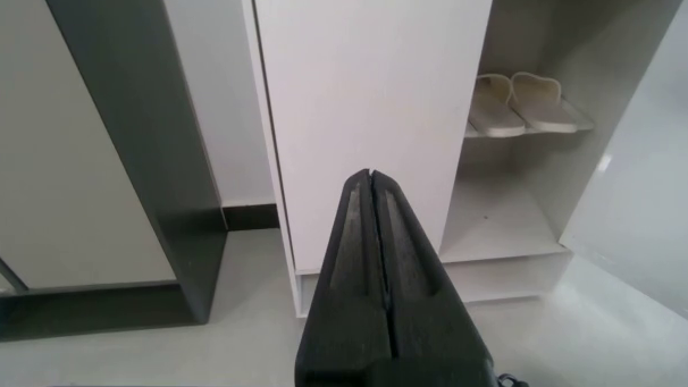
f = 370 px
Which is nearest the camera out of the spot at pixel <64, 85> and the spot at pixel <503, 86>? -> The spot at pixel <64, 85>
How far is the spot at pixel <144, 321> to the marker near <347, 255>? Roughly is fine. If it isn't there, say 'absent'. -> absent
